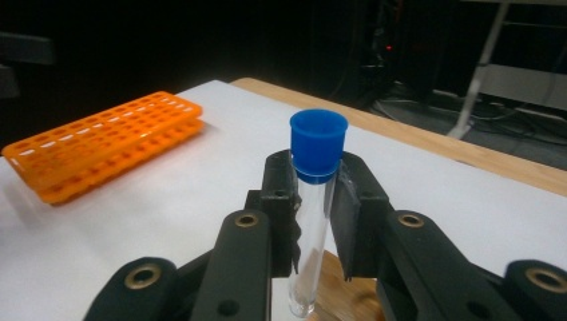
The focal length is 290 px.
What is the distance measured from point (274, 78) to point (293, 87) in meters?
0.128

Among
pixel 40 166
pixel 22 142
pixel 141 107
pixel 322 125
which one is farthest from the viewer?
pixel 141 107

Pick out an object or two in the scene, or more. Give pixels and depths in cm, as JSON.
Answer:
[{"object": "blue-capped tube", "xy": [314, 201], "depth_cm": 7.9}]

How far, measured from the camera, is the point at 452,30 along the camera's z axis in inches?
55.41

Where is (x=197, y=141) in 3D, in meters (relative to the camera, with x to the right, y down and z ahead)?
(-0.140, -0.031, 0.474)

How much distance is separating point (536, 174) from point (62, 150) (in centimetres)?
64.3

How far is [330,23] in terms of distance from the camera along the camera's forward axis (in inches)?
57.73

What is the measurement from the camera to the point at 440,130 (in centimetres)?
169.3

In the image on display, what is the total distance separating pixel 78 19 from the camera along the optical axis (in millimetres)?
943

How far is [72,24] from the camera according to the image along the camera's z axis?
0.933 meters

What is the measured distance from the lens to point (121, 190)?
37.9cm

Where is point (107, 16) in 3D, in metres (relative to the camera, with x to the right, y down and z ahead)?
(-0.616, -0.504, 1.013)

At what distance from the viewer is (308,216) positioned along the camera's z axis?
8.2 centimetres

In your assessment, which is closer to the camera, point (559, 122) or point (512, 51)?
point (512, 51)

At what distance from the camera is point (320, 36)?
152.6 cm

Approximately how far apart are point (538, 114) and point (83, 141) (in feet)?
7.430

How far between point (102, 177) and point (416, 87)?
1.816 meters

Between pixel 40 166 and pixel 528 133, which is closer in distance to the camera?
pixel 40 166
